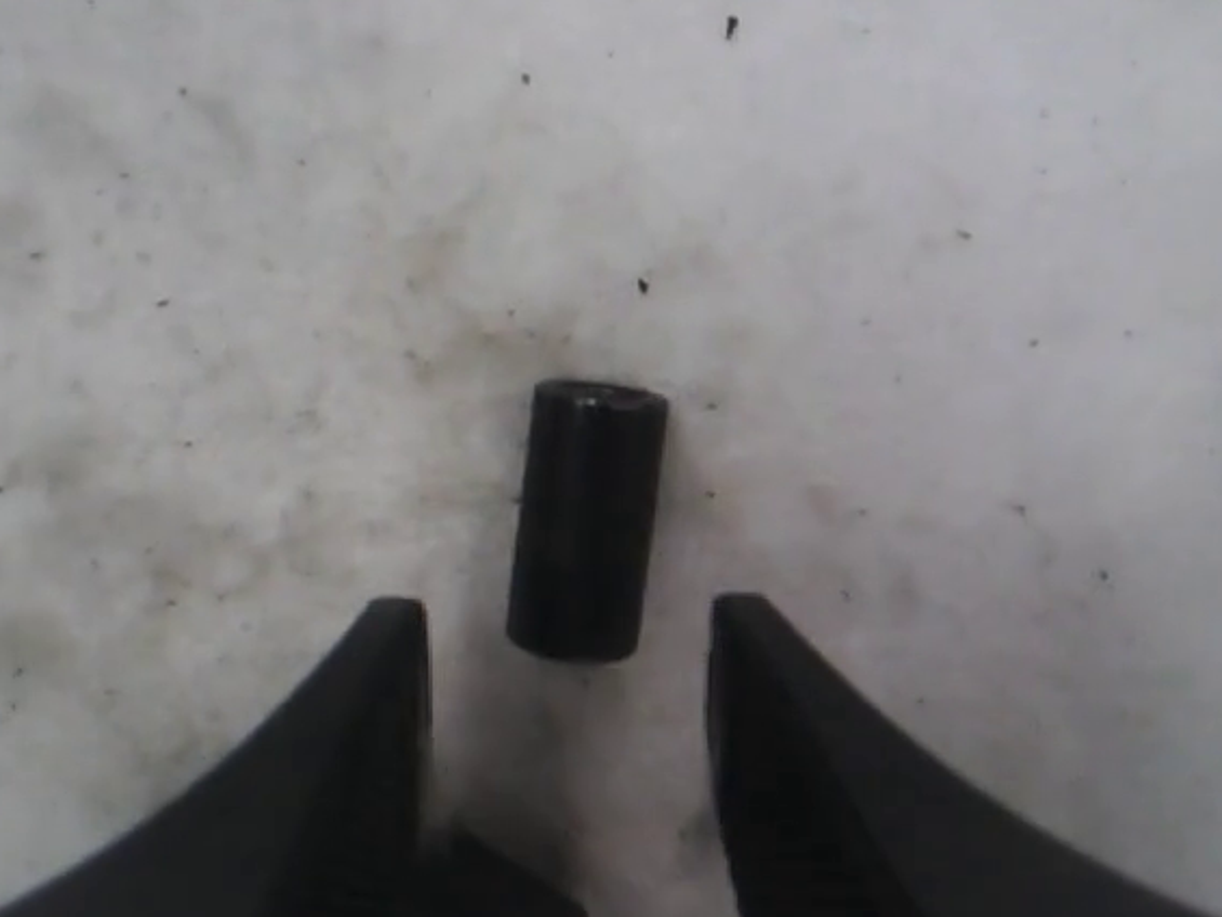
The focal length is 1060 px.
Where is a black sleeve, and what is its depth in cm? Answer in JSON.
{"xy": [589, 520], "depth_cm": 13.2}
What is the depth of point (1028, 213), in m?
0.144
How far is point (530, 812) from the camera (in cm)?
15.2
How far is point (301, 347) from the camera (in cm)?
14.4
